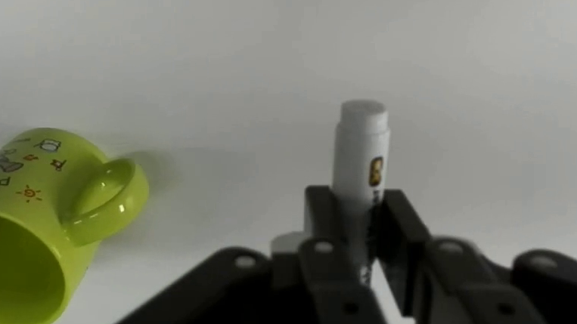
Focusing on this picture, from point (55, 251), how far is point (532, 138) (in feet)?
0.93

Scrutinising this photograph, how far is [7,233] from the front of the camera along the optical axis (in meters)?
0.35

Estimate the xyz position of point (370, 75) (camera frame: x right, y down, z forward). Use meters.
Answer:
(0.048, -0.051, 0.331)

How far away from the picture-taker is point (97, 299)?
1.378 ft

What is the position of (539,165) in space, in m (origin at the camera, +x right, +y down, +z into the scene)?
(0.157, 0.002, 0.358)

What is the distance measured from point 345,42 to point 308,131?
6.1 centimetres

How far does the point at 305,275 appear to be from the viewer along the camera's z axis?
118 millimetres

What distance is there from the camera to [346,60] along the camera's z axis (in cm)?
32.6

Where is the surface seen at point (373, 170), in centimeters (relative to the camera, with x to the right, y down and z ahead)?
(2.3, 0.2, 15.6)

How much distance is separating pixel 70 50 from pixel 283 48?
0.419 feet

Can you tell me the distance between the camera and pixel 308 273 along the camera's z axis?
0.12 meters

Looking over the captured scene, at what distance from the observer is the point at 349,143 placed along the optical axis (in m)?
0.15

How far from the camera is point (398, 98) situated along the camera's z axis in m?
0.34

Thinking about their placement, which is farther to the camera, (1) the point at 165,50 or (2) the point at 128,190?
(1) the point at 165,50

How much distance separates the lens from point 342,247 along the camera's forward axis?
0.13m

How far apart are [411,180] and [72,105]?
22.1cm

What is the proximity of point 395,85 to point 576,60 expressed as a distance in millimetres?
102

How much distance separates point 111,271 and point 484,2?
0.31 meters

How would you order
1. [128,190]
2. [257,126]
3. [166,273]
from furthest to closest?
[166,273], [257,126], [128,190]

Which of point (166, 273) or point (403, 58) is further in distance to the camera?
point (166, 273)

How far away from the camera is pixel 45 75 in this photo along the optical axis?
334 millimetres

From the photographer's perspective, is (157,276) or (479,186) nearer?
(479,186)

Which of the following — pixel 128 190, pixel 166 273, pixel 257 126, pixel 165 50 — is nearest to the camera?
pixel 128 190
